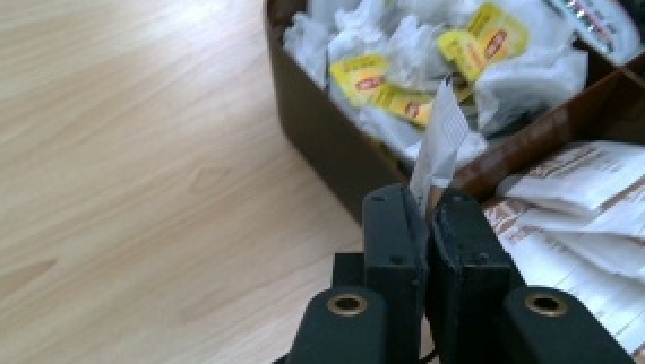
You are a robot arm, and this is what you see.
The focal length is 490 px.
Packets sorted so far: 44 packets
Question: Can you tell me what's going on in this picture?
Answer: A black gripper holds a small paper packet beside a brown divided box of tea bags and white packets on a light wooden surface.

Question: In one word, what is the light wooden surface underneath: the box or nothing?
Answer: Box

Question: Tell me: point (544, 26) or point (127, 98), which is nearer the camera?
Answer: point (544, 26)

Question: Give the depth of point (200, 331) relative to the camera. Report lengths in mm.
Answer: 203

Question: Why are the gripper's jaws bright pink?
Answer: They aren't pink; they're black.

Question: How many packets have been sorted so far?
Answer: 44 packets

